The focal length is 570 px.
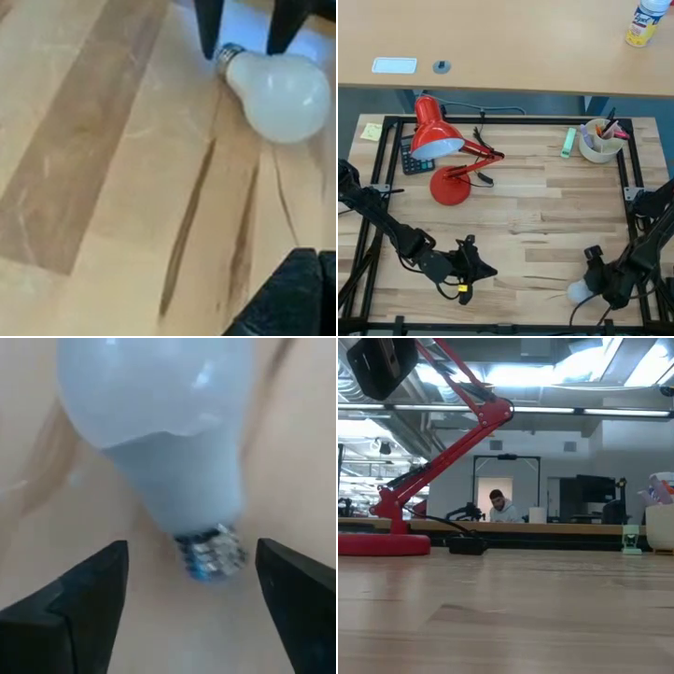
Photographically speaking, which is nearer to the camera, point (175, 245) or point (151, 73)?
point (175, 245)

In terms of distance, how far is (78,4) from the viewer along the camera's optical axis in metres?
0.454

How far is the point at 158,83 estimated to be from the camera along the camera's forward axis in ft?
1.368

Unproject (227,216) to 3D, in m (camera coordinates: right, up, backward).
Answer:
(0.036, -0.029, -0.342)

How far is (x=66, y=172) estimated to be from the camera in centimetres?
33.5

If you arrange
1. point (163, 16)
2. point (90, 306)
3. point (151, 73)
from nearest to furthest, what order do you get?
point (90, 306)
point (151, 73)
point (163, 16)

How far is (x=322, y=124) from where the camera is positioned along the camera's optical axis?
0.403m

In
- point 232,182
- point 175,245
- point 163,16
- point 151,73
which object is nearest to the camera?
point 175,245

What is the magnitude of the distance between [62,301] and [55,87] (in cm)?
15.5

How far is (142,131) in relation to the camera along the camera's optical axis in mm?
378

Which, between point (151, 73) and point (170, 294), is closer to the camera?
point (170, 294)

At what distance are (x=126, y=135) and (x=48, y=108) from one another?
50mm

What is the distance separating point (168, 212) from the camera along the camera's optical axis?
0.334 meters

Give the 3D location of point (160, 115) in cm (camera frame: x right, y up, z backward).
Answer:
(-0.4, 3.5, -39.2)

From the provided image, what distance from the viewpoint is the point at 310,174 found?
39.0cm

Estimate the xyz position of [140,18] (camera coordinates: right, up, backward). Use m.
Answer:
(-0.020, 0.120, -0.469)

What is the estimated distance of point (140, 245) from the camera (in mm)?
314

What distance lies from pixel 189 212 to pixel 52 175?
80 mm

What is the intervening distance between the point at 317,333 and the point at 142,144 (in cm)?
29.6

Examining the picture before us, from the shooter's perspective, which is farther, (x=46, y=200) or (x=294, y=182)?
(x=294, y=182)

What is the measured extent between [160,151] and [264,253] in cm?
9.4

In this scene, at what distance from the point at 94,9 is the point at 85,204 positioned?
0.195m

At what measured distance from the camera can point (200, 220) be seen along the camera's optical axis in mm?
336
